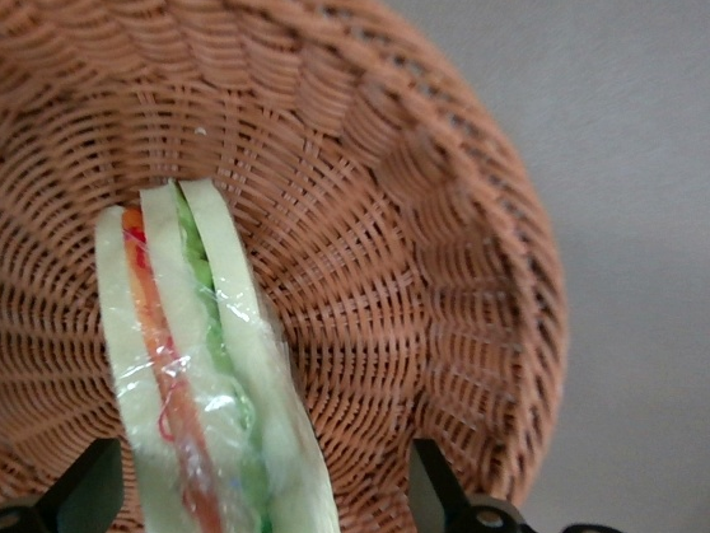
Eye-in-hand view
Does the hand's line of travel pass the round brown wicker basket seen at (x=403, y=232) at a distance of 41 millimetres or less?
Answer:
no
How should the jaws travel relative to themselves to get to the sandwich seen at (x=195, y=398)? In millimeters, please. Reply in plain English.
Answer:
Expressed in the hand's own frame, the displacement to the sandwich seen at (x=195, y=398) is 20 millimetres to the left, 24 millimetres up and 17 millimetres back.
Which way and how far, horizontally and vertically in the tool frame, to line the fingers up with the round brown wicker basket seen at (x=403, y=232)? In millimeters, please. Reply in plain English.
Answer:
To center the round brown wicker basket seen at (x=403, y=232) on the tool axis, the gripper moves 52 millimetres to the right and 68 millimetres up.
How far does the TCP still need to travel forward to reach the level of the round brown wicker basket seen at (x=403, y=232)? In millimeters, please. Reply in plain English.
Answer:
Along where the gripper points, the separation between its tips and the round brown wicker basket seen at (x=403, y=232) is 47 millimetres.
